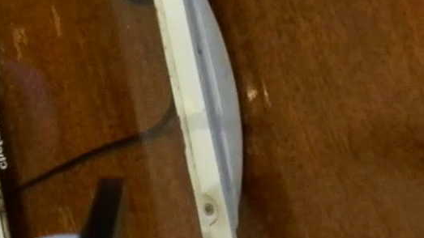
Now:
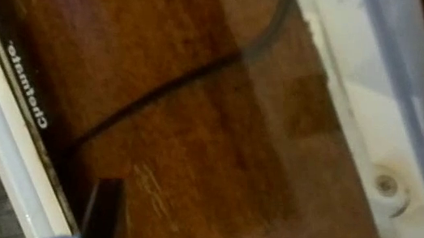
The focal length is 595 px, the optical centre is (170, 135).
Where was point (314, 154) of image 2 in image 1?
[177, 203]
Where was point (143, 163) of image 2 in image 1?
[66, 205]
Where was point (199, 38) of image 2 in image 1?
[119, 125]
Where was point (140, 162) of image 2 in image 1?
[64, 204]
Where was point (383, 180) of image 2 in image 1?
[207, 206]
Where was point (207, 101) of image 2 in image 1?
[117, 165]
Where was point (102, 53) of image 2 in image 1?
[52, 127]
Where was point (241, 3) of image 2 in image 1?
[147, 107]
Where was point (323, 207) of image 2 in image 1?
out of view
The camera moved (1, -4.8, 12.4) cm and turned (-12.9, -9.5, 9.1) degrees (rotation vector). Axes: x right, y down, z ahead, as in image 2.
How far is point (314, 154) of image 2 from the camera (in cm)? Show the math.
Same point in image 1: (177, 203)
Lens distortion: small
With the camera's turn undone = (177, 203) rotated by (12.9, 9.5, -9.1) degrees = (277, 59)
Parallax in y = 59 - 154 = -95 px
Pixels from centre = 59 - 135 = -76 px
Depth = (focal length × move down - pixels from centre × move ahead) / parallax = (595 × (-4.8) - (-76) × 12.4) / (-95) = (-2856 - (-942.4)) / (-95) = -1913.6 / (-95) = 20.1 cm
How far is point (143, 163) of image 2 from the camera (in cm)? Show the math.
Same point in image 1: (66, 205)
Lens distortion: small
With the camera's turn undone = (66, 205) rotated by (12.9, 9.5, -9.1) degrees = (167, 78)
Parallax in y = 78 - 163 = -85 px
Pixels from centre = 78 - 135 = -57 px
Depth = (focal length × move down - pixels from centre × move ahead) / parallax = (595 × (-4.8) - (-57) × 12.4) / (-85) = (-2856 - (-706.8)) / (-85) = -2149.2 / (-85) = 25.3 cm
